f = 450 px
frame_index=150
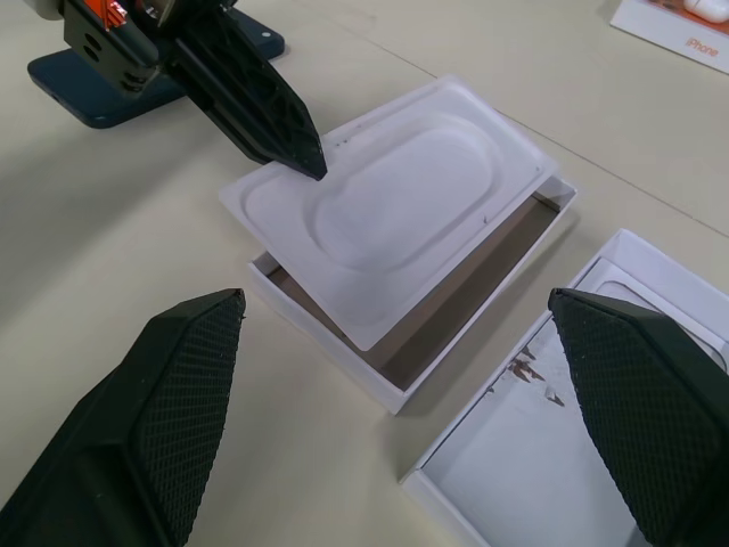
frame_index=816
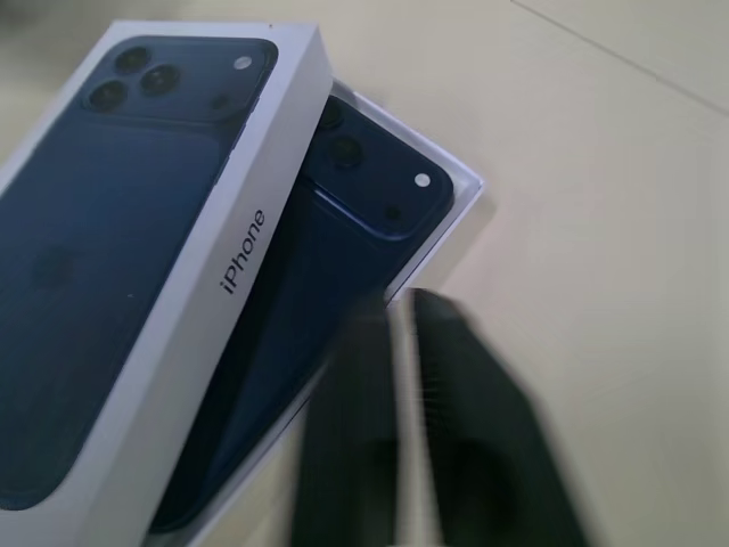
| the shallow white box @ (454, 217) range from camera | 0.175 m |
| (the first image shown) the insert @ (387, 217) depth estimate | 0.207 m |
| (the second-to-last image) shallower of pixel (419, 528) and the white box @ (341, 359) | Pixel (419, 528) |
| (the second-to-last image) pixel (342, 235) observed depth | 0.195 m |
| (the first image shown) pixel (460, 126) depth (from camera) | 0.245 m |
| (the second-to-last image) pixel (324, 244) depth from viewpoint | 0.190 m |
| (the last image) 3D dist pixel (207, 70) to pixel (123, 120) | 0.031 m |
